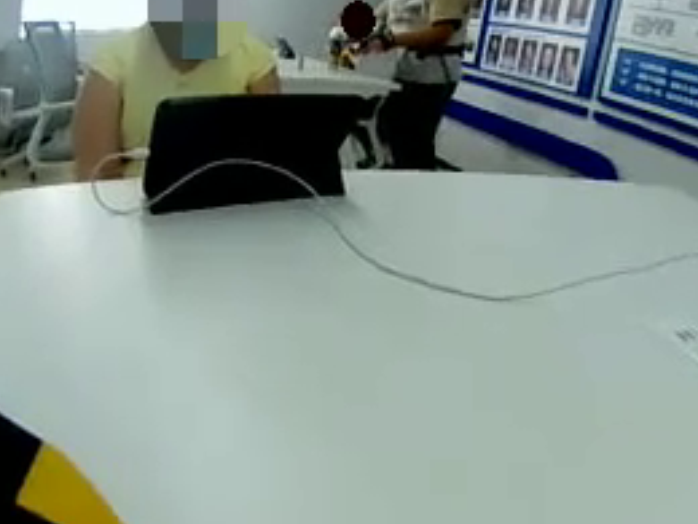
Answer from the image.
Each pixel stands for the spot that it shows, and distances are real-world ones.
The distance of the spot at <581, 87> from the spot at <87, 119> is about 253.7 centimetres.
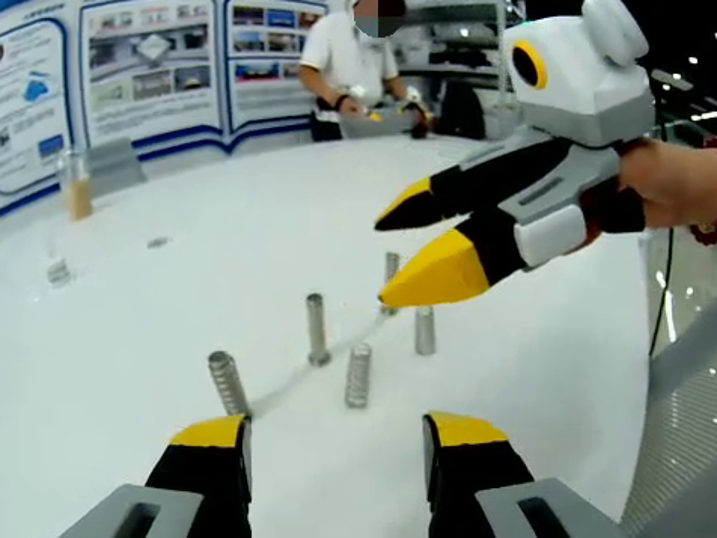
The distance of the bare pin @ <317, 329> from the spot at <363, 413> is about 6.6 centimetres.
